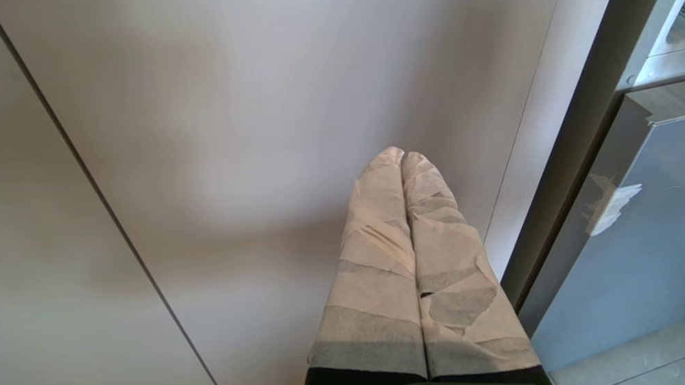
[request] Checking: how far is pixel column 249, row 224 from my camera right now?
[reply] 50.7 cm.
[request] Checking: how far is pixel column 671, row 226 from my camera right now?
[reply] 64.5 cm.
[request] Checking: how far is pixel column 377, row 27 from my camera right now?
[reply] 38.4 cm.
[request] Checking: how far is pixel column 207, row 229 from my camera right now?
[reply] 49.3 cm.
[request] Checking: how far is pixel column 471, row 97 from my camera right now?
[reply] 47.2 cm.
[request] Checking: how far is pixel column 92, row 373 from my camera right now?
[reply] 61.8 cm.
